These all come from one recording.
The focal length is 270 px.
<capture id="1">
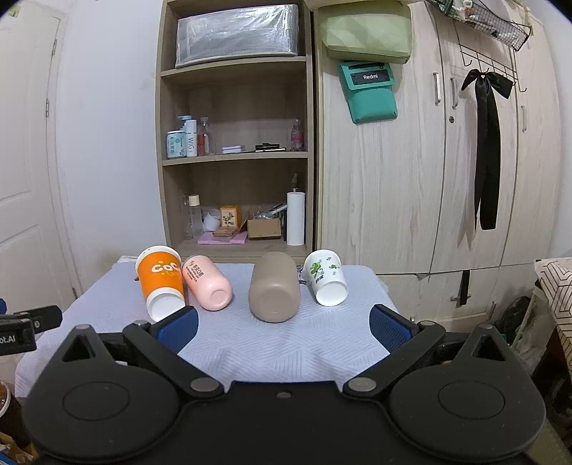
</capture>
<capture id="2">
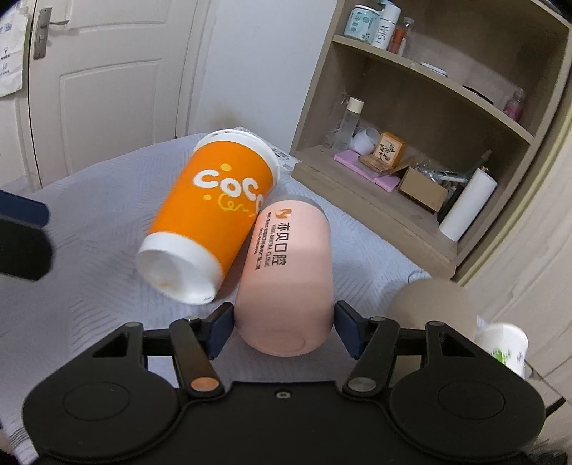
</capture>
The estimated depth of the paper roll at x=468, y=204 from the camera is 48.4 centimetres.
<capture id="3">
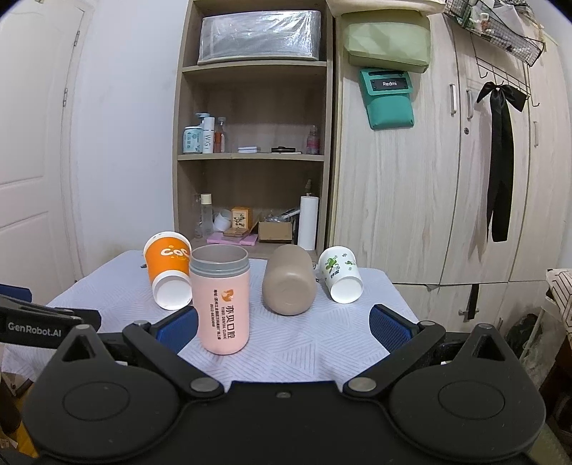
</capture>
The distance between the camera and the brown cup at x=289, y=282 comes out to 34.7 centimetres.
